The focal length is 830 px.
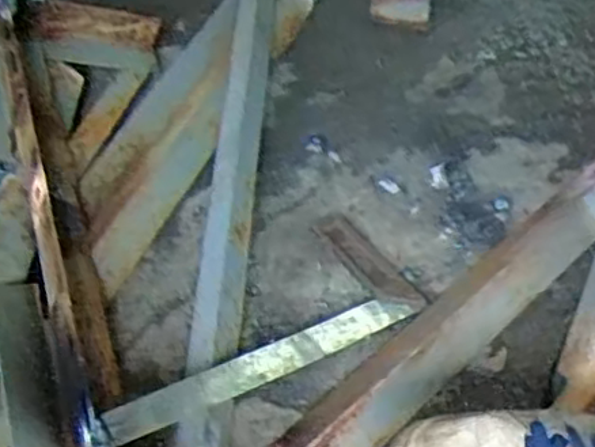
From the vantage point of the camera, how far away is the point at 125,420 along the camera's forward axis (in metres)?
0.499

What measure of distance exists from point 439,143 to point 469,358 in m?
0.226

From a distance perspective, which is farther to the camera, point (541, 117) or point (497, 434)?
point (541, 117)

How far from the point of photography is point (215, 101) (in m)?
0.783

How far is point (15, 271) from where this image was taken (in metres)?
0.611

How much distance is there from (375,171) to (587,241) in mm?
185

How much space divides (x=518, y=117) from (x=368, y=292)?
0.819ft

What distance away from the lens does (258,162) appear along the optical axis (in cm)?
73.0

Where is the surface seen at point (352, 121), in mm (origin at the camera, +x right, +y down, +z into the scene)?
(51, -94, 763)

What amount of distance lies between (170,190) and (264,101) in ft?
0.477

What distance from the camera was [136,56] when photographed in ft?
2.702

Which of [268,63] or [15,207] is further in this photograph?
[268,63]

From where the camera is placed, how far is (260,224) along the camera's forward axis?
2.257 ft

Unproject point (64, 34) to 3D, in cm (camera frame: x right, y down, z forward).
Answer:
(-22.2, -18.0, 79.3)

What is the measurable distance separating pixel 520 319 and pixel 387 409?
0.418ft

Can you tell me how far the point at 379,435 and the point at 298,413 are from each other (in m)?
0.062

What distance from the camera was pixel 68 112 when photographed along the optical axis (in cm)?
74.4

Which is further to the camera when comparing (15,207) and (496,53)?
(496,53)

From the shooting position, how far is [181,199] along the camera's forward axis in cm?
70.5

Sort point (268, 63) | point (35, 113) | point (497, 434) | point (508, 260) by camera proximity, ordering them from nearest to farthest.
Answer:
point (497, 434) < point (508, 260) < point (35, 113) < point (268, 63)

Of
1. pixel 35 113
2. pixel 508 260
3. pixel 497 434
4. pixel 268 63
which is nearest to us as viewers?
pixel 497 434

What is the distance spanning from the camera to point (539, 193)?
2.288 feet

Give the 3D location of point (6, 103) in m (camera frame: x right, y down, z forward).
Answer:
(-0.245, -0.100, 0.698)
